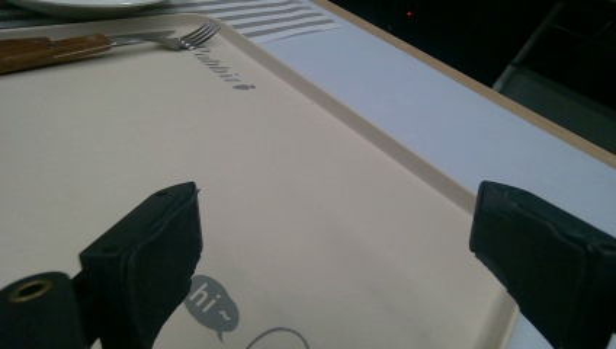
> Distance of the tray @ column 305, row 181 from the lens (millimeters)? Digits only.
217
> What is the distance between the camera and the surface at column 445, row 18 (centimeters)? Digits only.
159.7
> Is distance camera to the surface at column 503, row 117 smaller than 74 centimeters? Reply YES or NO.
YES
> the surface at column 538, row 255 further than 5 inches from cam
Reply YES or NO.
NO
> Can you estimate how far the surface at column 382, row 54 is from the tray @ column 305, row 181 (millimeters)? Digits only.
273
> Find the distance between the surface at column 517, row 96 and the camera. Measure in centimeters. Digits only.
149.7
